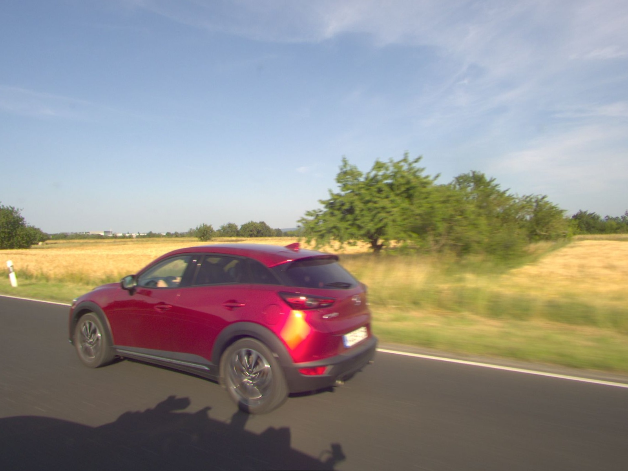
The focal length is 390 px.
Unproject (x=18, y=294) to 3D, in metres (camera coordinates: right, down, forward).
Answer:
(-8.92, 1.73, 11.17)

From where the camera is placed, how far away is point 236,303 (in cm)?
356

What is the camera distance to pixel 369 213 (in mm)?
18711

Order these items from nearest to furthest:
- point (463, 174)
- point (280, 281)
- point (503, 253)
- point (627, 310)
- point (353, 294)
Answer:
point (353, 294) < point (280, 281) < point (627, 310) < point (503, 253) < point (463, 174)

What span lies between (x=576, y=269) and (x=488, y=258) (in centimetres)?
294

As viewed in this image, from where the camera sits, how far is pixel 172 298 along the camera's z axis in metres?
3.97

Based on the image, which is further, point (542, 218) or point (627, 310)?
point (542, 218)

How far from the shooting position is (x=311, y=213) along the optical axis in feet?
68.3

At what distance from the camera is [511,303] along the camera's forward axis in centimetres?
868

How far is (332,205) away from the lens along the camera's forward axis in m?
20.2

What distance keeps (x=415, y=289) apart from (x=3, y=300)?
11.0 m

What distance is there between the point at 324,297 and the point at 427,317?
596 cm

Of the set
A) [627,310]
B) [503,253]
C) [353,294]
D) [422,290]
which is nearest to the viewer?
[353,294]

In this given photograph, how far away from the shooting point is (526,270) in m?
14.7

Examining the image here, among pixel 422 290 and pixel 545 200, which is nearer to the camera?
pixel 422 290

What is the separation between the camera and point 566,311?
8.21 metres

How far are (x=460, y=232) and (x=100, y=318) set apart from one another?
15.3 m

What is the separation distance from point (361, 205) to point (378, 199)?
3.50 feet

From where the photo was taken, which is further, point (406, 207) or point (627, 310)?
point (406, 207)

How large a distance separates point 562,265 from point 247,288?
53.1 ft

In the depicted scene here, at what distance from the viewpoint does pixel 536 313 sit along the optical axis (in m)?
8.15

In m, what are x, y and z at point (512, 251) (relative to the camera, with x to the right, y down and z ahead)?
(8.21, 0.62, 16.39)

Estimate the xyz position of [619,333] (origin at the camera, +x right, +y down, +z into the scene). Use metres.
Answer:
(5.57, 1.71, 7.30)
